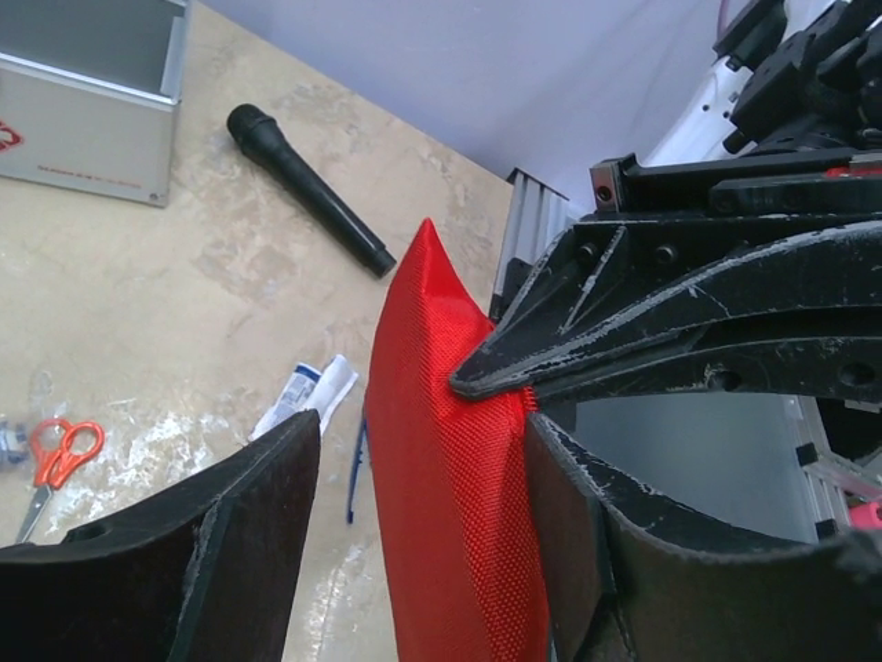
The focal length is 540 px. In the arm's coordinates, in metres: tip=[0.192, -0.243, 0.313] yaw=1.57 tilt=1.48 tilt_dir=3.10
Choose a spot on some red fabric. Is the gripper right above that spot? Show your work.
Red fabric: at (460, 550)
Going straight down, the gripper lands at: (250, 604)
Offset right in the picture ≈ 0.015 m
Offset up in the picture ≈ -0.030 m (measured in the arm's xy plane; from this camera angle, the point appears above the landing spot)
Picture right, in the arm's axes = (cos(yaw), sin(yaw)) = (cos(1.57), sin(1.57)) = (0.001, 1.000)
Picture up, in the arm's axes = (-sin(yaw), cos(yaw)) = (-1.000, 0.001)
Move = offset right * picture right + offset up * picture up = 0.015 * (0.001, 1.000) + (-0.030) * (-1.000, 0.001) = (0.030, 0.015) m
Target = tip + move = (0.192, -0.243) + (0.030, 0.015) = (0.222, -0.228) m
Distance to move = sqrt(0.030^2 + 0.015^2) = 0.034 m
Lined up (within 0.02 m)? 0.034 >= 0.02, so no
